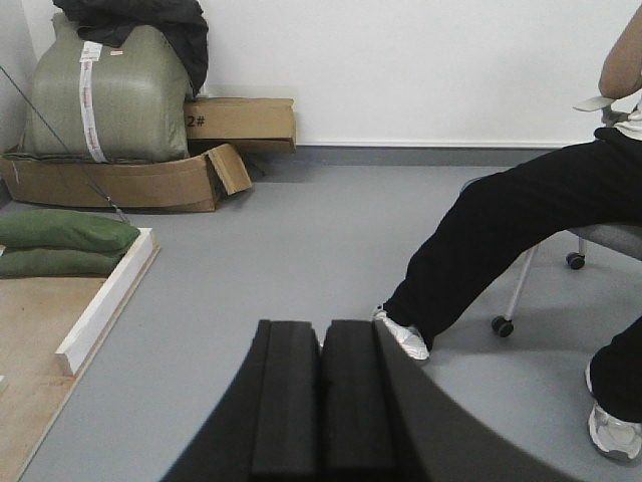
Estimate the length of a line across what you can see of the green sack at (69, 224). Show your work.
True span ≈ 12.7 cm
Opposite edges: (68, 248), (70, 211)
Apparent span = √((70 - 68)² + (248 - 211)²) = 37 px
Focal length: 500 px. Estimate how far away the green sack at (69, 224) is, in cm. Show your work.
Distance from the camera = focal length · true span / apparent span = 500 · 12.7 / 37 = 171.6 cm
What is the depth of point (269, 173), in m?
2.492
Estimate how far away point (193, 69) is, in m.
2.173
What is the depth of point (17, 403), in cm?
122.3
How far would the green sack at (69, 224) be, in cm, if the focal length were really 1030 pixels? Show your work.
Distance from the camera = focal length · true span / apparent span = 1030 · 12.7 / 37 = 353.5 cm
